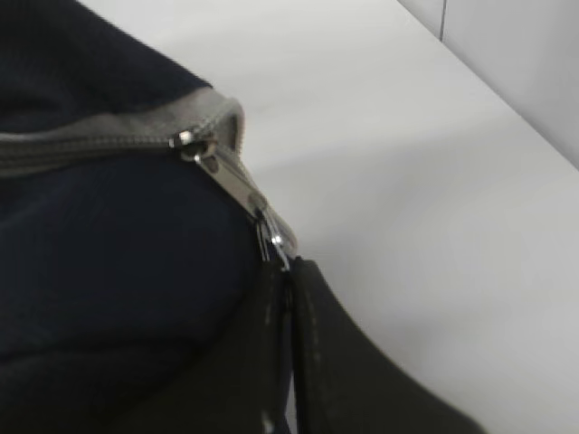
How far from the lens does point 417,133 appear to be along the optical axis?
14.04 inches

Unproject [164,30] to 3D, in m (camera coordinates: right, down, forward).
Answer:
(-0.157, -0.210, 0.550)

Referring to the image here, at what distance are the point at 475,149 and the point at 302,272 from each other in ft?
0.883

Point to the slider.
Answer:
(195, 145)

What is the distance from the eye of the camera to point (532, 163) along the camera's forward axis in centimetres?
31.6

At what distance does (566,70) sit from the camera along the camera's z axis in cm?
29.7

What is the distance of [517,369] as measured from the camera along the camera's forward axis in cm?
22.7

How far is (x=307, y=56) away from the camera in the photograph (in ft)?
1.500

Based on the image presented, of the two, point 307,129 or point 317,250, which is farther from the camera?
point 307,129

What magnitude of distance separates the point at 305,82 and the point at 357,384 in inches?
15.24

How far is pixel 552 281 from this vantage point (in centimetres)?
25.6

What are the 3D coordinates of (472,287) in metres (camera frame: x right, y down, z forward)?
(0.106, 0.051, 0.261)

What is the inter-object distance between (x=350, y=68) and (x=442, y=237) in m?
0.213

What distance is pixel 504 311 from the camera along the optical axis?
0.249 meters

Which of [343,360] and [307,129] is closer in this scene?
[343,360]

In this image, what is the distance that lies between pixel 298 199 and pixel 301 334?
241mm

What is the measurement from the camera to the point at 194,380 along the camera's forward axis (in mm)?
69

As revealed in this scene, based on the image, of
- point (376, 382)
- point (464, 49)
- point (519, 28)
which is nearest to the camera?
point (376, 382)
